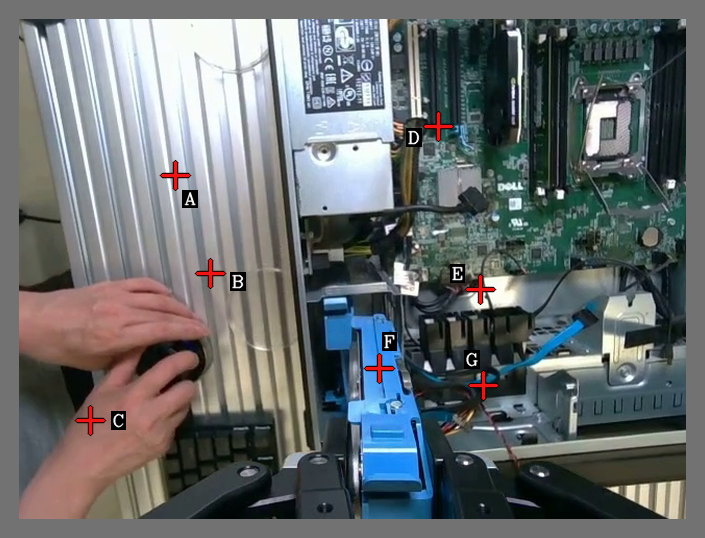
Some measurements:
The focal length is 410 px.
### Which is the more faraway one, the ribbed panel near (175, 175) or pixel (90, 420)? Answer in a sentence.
That's the ribbed panel near (175, 175).

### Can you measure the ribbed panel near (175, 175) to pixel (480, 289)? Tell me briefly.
Roughly 34.8 cm in a straight line.

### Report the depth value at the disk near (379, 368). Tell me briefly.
15.9 cm, roughly.

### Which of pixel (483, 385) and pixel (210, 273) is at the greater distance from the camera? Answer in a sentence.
Pixel (210, 273) is farther.

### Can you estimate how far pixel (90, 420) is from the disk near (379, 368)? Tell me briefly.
~32.2 cm

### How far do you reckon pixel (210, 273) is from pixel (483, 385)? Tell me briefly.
roughly 30.0 cm

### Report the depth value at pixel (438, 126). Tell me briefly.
Estimated at 40.3 cm.

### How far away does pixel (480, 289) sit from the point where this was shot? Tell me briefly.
Somewhere near 45.2 cm.

